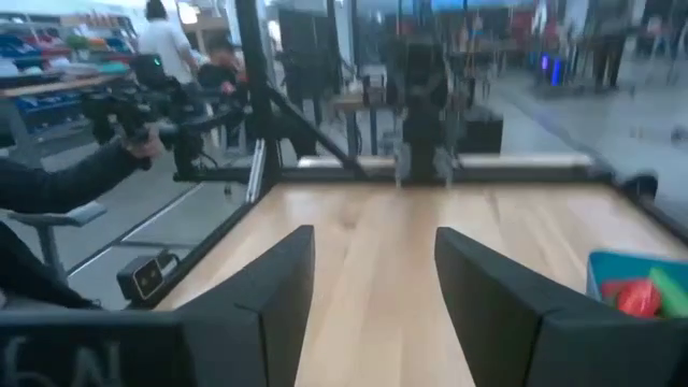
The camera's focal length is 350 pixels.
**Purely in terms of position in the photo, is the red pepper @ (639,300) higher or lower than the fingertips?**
lower

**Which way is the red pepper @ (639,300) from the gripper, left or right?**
right

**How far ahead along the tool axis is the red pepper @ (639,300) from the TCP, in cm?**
about 16.5 cm

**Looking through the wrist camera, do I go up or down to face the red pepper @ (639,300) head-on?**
down

